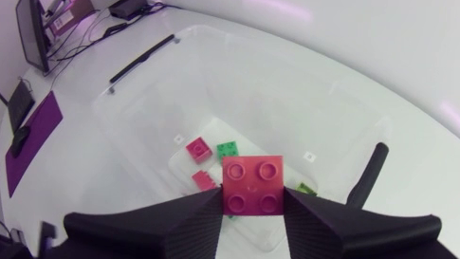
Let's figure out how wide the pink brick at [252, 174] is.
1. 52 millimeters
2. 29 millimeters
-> 2
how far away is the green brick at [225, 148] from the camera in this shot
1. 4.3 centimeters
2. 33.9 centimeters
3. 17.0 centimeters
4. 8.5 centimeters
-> 2
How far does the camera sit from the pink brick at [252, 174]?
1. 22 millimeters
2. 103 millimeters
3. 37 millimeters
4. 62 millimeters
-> 2
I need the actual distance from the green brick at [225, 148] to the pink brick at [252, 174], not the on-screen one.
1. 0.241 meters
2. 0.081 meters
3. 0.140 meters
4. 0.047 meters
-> 1
